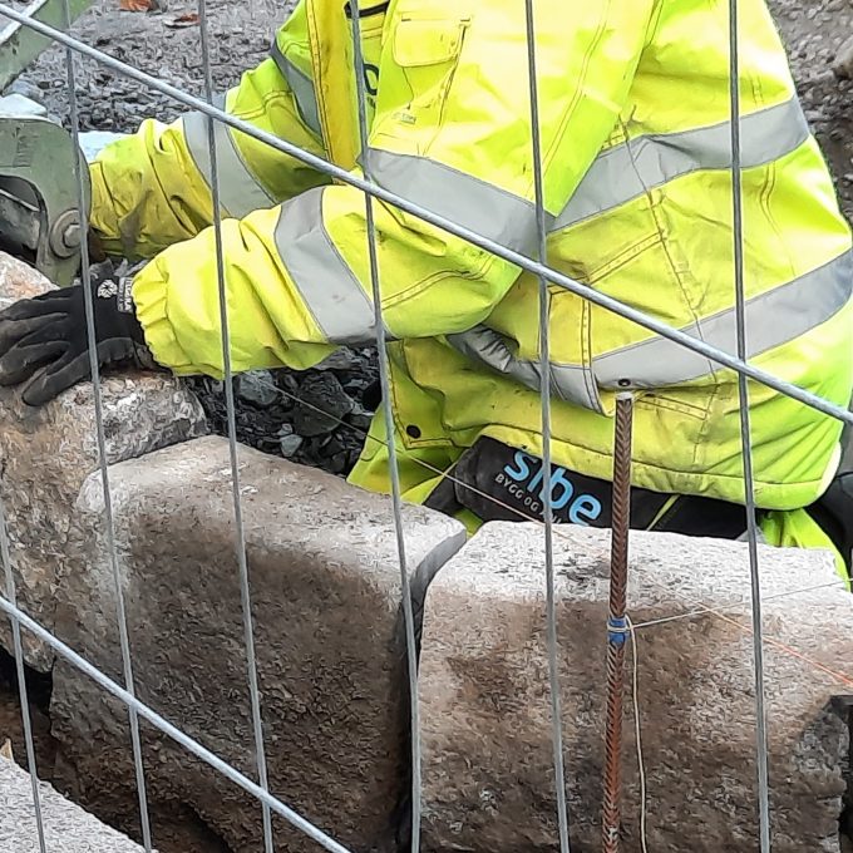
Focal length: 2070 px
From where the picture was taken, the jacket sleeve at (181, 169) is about 260.1 centimetres away.
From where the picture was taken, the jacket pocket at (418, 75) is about 202.4 centimetres away.
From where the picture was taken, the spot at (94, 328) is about 217.2 centimetres away.
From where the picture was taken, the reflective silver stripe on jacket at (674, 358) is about 218.5 centimetres away.
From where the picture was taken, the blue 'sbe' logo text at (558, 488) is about 228.9 centimetres away.
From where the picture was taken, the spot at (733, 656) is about 194.1 centimetres away.
